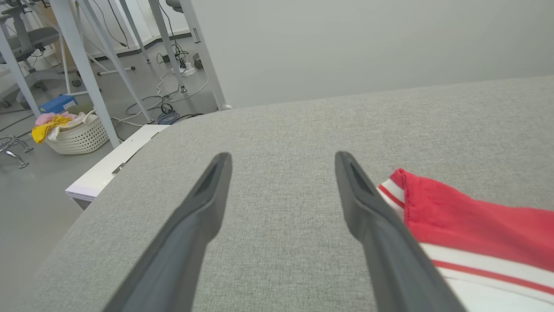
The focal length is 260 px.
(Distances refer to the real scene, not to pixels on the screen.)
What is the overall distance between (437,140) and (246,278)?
0.774 feet

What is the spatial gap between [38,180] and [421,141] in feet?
5.523

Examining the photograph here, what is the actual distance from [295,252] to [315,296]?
3.6cm

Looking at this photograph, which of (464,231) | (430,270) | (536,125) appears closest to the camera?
(430,270)

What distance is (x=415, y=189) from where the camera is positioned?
0.603 ft

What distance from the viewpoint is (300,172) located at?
0.283 meters

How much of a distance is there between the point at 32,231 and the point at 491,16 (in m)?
1.570

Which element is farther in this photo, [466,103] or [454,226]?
[466,103]

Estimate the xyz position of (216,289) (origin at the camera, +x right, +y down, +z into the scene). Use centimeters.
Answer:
(-4.8, 10.6, 21.0)

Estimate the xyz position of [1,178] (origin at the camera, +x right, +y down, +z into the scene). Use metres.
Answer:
(-1.574, 0.132, 1.399)

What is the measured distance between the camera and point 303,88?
26.71 inches

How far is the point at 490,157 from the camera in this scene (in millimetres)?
244

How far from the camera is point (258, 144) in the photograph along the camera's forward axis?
345 mm

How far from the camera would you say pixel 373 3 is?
521 mm

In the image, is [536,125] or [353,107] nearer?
[536,125]

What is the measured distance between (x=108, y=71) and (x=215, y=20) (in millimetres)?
2500

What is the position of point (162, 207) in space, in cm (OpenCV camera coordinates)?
(-12.9, 5.9, 29.5)

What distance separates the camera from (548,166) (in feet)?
0.728

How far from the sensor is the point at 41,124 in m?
1.261

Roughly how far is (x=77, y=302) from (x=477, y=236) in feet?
1.051

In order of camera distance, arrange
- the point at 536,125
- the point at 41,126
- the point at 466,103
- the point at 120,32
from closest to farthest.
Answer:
the point at 536,125 < the point at 466,103 < the point at 41,126 < the point at 120,32

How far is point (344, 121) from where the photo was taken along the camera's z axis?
0.347 m

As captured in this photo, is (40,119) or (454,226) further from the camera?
(40,119)
